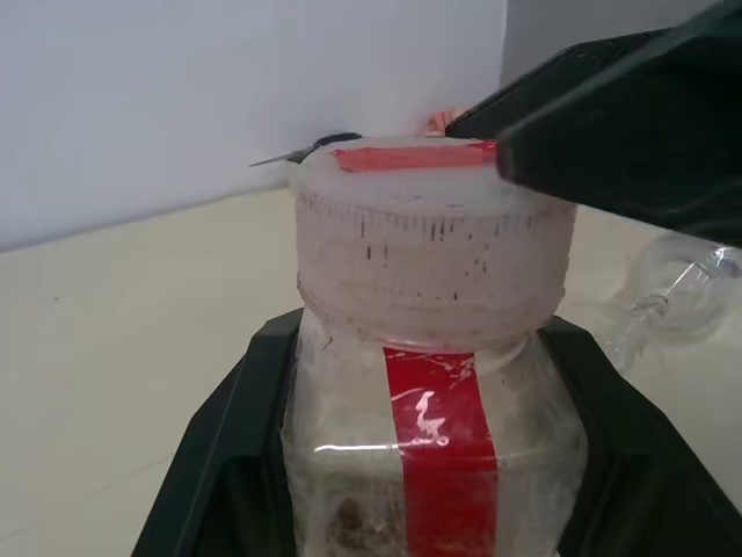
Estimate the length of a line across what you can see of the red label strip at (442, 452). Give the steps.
Actual span ≈ 1.2 cm
Opposite edges: (400, 457), (493, 446)
Apparent span = √((493 - 400)² + (457 - 446)²) = 94 px
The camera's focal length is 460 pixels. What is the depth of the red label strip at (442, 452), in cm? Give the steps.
Depth = focal length × actual span / apparent span = 460 × 1.2 / 94 = 5.9 cm
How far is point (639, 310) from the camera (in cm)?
32.2
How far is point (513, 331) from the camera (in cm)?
6.3
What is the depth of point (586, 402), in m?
0.06
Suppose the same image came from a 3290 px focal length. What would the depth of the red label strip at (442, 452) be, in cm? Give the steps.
Depth = focal length × actual span / apparent span = 3290 × 1.2 / 94 = 42.0 cm
